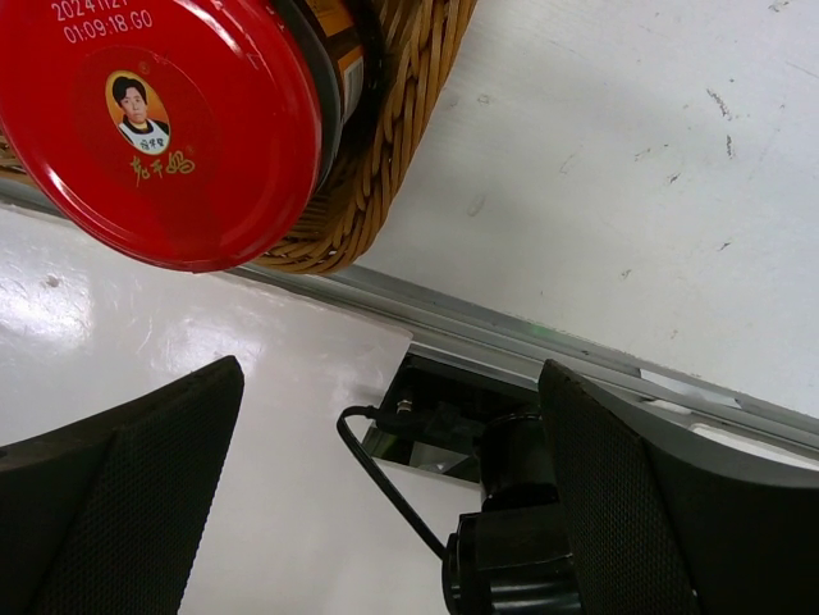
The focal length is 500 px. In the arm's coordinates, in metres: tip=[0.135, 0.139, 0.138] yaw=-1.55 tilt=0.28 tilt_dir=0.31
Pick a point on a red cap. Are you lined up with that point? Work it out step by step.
Red cap: at (163, 118)
Spot straight below the gripper: (419, 196)
Offset right in the image ≈ -0.040 m
Offset up in the image ≈ 0.076 m
Image right, in the arm's axes = (cos(yaw), sin(yaw)) = (cos(-1.55), sin(-1.55)) = (0.021, -1.000)
Image up, in the arm's axes = (-sin(yaw), cos(yaw)) = (1.000, 0.021)
Move = offset right · image right + offset up · image up = -0.040 · (0.021, -1.000) + 0.076 · (1.000, 0.021) = (0.075, 0.042) m
Goal = tip + move = (0.135, 0.139) + (0.075, 0.042) = (0.210, 0.181) m
Length of the move = √(0.075² + 0.042²) = 0.086 m
Lined up (within 0.02 m)? 0.086 ≥ 0.02, so no
